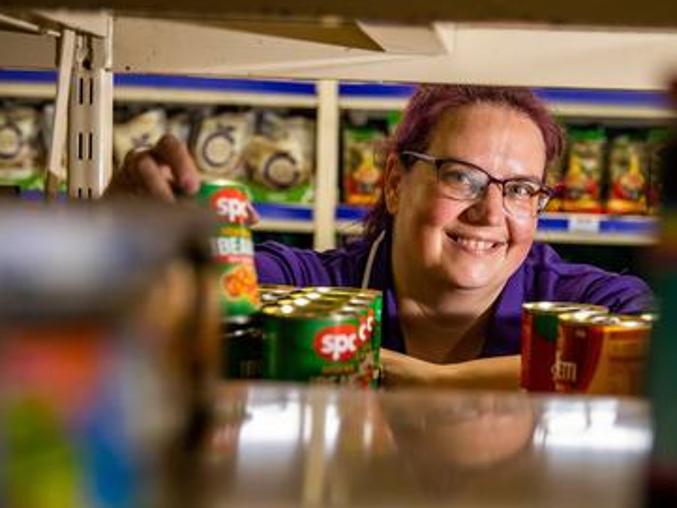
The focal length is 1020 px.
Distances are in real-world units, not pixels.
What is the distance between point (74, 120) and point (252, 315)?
0.52 meters

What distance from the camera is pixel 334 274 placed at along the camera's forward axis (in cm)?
275

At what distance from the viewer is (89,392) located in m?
0.50

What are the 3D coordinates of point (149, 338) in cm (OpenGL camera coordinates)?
(-11, -5, -59)

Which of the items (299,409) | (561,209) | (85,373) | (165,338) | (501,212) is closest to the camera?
(85,373)

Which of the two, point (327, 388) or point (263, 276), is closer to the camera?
point (327, 388)

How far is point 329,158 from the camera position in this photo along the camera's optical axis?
358 centimetres

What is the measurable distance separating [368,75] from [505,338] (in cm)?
122

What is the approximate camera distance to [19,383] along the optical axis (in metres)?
0.49

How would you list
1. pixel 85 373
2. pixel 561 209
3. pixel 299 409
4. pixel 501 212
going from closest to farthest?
1. pixel 85 373
2. pixel 299 409
3. pixel 501 212
4. pixel 561 209

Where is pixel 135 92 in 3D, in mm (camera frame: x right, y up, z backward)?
(-704, 563, -3628)

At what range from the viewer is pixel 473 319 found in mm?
2678

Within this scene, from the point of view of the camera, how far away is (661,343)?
0.58m

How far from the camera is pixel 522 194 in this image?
2478mm

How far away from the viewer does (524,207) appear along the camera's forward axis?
2.48 metres

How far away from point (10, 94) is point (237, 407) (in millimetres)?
2943

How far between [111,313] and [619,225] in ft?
10.0

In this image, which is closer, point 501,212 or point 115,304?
point 115,304

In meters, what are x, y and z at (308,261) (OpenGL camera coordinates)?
(-0.08, -0.02, -2.72)

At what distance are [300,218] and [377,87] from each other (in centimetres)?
53

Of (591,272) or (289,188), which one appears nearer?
(591,272)

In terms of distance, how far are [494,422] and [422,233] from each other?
4.95ft

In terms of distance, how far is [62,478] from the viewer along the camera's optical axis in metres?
0.51
